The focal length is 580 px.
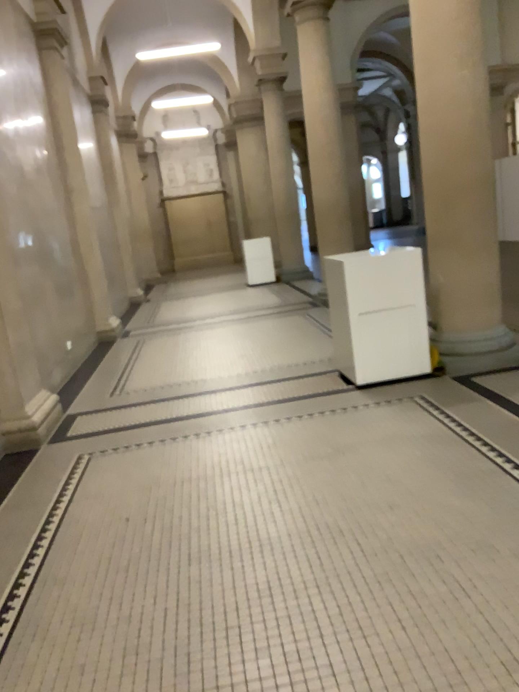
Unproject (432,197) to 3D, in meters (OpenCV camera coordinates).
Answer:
(1.30, -1.11, 4.41)

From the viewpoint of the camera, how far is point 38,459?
12.9ft

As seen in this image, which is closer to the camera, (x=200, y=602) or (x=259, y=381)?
(x=200, y=602)

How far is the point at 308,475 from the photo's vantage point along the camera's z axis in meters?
3.11

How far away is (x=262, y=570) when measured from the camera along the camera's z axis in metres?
2.34

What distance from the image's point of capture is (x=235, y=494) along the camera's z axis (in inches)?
119

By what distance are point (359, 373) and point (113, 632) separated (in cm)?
282

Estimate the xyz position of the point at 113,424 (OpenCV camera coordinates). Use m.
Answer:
(-1.11, 0.61, 4.41)

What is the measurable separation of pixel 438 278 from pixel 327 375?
3.85ft

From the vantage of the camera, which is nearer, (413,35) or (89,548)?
(89,548)

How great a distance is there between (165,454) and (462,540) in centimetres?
197

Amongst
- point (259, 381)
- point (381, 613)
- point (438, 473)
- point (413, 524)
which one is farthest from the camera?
point (259, 381)

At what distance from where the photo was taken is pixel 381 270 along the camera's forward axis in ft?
14.3

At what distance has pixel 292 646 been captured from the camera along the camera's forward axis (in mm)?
1903

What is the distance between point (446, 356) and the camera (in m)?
4.67

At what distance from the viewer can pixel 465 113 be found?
4.24m

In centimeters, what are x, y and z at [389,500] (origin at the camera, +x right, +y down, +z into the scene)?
(60, 73, 273)

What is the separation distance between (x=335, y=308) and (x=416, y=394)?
0.92 metres

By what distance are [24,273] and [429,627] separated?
12.9 ft

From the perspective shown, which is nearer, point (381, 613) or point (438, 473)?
point (381, 613)

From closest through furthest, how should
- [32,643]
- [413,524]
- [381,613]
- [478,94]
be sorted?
[381,613]
[32,643]
[413,524]
[478,94]

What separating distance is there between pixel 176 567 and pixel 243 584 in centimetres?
34

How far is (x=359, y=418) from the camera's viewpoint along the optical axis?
3.86 metres
